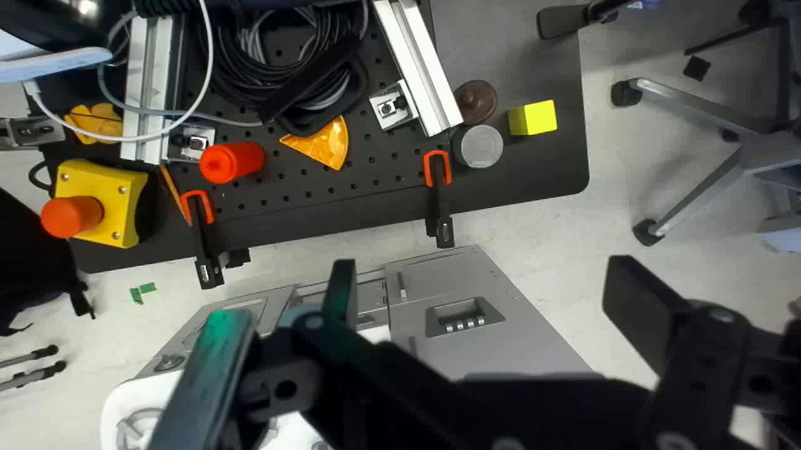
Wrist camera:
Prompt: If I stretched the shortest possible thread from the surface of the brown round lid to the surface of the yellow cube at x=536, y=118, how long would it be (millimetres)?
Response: 18 millimeters

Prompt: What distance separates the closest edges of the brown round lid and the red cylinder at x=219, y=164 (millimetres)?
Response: 213 millimeters

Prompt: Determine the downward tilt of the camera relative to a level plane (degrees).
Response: 75 degrees

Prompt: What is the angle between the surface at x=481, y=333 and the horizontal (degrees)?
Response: 87 degrees

